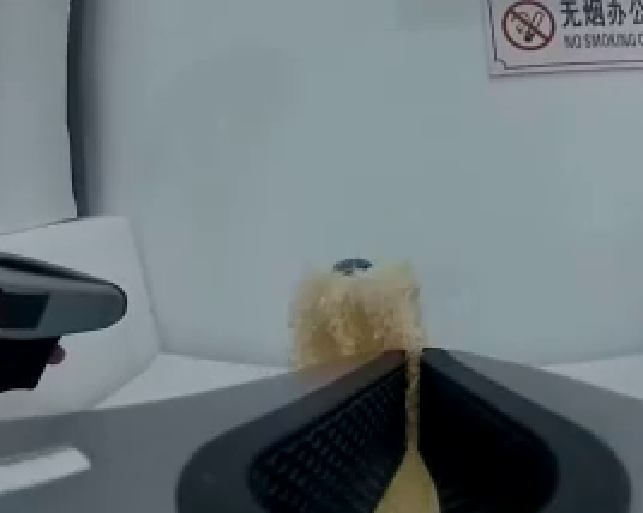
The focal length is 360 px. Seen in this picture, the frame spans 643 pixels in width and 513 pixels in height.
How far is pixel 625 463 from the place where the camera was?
0.047 metres

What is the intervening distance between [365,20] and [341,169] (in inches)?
7.54

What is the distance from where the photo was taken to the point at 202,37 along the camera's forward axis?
0.471 m

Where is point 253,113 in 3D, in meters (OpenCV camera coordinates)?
(-0.097, -0.186, 0.469)

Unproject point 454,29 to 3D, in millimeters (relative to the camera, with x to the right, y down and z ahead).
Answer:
(148, -266, 350)

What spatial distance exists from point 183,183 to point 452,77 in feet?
1.325

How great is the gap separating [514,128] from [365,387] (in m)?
0.375

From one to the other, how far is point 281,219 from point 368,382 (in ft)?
1.326

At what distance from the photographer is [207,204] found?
52.6 cm

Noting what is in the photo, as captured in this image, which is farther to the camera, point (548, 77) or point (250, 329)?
point (250, 329)

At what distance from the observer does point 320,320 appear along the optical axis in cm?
13.8

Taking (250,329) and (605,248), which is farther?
(250,329)

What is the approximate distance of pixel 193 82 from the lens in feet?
1.615

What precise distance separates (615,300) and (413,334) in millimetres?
398

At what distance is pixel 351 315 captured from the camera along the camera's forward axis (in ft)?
0.430

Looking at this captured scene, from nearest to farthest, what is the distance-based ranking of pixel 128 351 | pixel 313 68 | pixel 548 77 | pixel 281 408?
pixel 281 408, pixel 548 77, pixel 313 68, pixel 128 351

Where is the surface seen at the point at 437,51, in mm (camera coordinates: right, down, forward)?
(129, -241, 364)

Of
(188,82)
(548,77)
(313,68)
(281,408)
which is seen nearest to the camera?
(281,408)

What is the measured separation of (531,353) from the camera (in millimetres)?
409

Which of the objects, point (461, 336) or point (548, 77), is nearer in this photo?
point (548, 77)

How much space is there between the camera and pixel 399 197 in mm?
426

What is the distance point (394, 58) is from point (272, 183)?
0.226 metres

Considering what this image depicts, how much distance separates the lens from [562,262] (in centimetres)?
36.9
